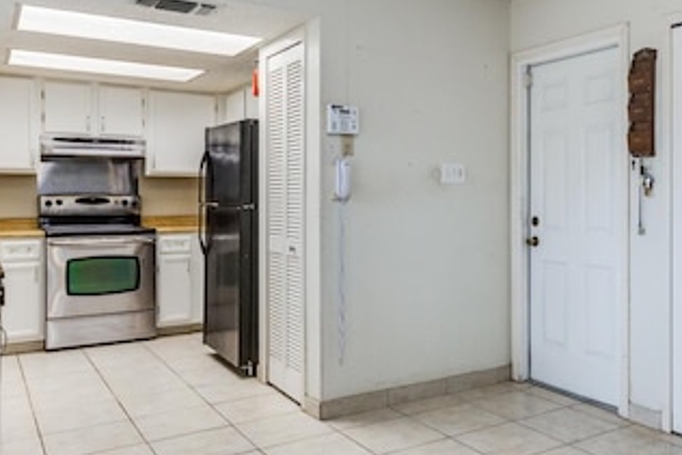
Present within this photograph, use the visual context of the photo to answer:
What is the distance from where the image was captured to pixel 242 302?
4744 millimetres

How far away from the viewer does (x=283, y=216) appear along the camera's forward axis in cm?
428

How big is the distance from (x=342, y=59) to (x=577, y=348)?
2228mm

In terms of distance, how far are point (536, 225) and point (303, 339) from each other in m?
1.63

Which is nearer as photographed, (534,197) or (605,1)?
(605,1)

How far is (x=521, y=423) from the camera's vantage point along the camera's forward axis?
3589 millimetres

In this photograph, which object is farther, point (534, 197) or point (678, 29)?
point (534, 197)

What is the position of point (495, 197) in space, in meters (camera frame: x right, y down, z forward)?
(1.03, -0.20, 4.33)

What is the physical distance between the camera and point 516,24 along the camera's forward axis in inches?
168

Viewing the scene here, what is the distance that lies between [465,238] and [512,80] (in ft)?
3.62

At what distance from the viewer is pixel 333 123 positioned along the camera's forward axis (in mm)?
3791

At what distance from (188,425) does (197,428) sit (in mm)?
68

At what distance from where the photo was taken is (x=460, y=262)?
4.24 meters

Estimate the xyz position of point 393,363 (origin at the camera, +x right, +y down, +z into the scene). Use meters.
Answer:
(0.34, 0.81, 4.06)

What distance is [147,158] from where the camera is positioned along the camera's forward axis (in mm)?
6356

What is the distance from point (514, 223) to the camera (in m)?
4.34

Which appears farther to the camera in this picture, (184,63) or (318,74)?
(184,63)

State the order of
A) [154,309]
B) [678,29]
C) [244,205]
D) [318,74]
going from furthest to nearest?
[154,309]
[244,205]
[318,74]
[678,29]

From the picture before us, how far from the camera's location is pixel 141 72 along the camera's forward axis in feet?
19.5

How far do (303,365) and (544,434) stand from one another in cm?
144

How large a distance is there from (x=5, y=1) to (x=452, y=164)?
100 inches

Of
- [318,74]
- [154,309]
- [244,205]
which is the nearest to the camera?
[318,74]

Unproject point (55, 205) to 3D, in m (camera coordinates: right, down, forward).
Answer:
(-2.31, -0.20, 6.09)
